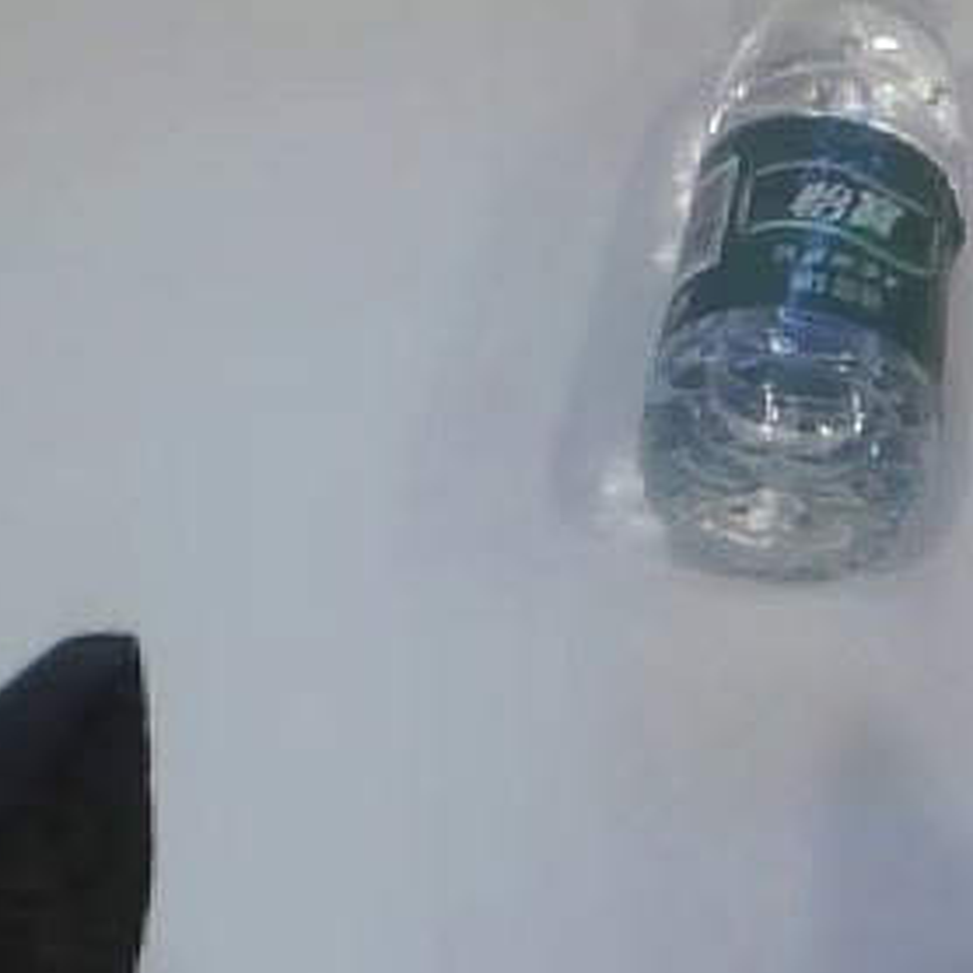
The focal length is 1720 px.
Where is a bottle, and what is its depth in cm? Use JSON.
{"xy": [792, 411], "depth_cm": 33.5}
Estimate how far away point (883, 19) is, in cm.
40.0
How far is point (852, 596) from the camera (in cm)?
36.8
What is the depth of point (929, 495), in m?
0.38
